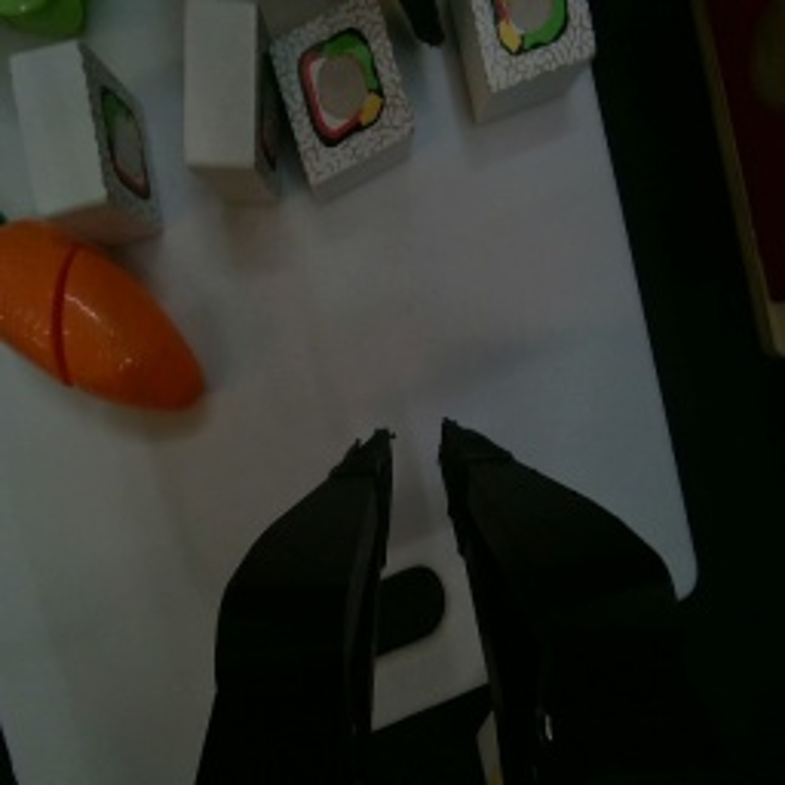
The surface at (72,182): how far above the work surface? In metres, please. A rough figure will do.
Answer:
0.03 m
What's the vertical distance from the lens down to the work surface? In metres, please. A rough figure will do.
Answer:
0.19 m
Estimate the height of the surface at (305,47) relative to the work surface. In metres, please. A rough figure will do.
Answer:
0.02 m
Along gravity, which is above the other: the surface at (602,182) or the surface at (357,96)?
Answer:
The surface at (357,96)
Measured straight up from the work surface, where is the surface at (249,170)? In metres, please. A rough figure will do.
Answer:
0.03 m
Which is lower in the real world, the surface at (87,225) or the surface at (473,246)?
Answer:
The surface at (473,246)
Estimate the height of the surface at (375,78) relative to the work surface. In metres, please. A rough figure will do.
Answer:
0.02 m
